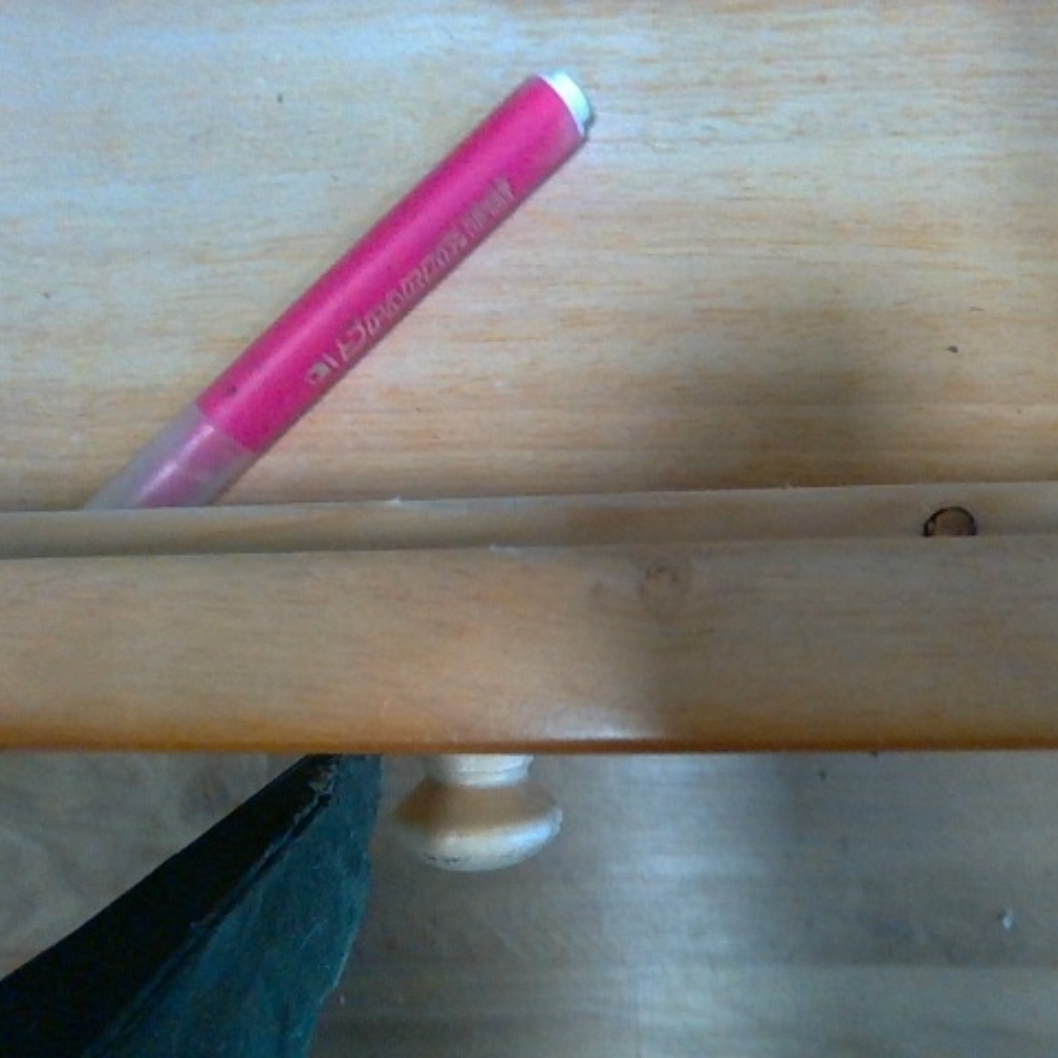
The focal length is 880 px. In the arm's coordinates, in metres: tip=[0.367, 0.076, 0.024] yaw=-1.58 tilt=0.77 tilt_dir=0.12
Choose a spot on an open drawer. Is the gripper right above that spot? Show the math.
Open drawer: at (649, 640)
Spot straight below the gripper: (718, 736)
Offset right in the image ~ -0.004 m
Offset up in the image ~ 0.006 m
Image right, in the arm's axes = (cos(yaw), sin(yaw)) = (cos(-1.58), sin(-1.58)) = (-0.009, -1.000)
Image up, in the arm's axes = (-sin(yaw), cos(yaw)) = (1.000, -0.009)
Move = offset right * image right + offset up * image up = -0.004 * (-0.009, -1.000) + 0.006 * (1.000, -0.009) = (0.006, 0.004) m
Target = tip + move = (0.367, 0.076) + (0.006, 0.004) = (0.373, 0.080) m
Distance to move = sqrt(0.006**2 + 0.004**2) = 0.007 m
Lined up (within 0.02 m)? 0.007 < 0.02, so yes
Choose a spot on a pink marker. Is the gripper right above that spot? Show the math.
Pink marker: at (362, 285)
Spot straight below the gripper: (718, 736)
Offset right in the image ~ -0.061 m
Offset up in the image ~ 0.074 m
Image right, in the arm's axes = (cos(yaw), sin(yaw)) = (cos(-1.58), sin(-1.58)) = (-0.009, -1.000)
Image up, in the arm's axes = (-sin(yaw), cos(yaw)) = (1.000, -0.009)
Move = offset right * image right + offset up * image up = -0.061 * (-0.009, -1.000) + 0.074 * (1.000, -0.009) = (0.075, 0.060) m
Target = tip + move = (0.367, 0.076) + (0.075, 0.060) = (0.442, 0.136) m
Distance to move = sqrt(0.075**2 + 0.060**2) = 0.096 m
Lined up (within 0.02 m)? 0.096 >= 0.02, so no
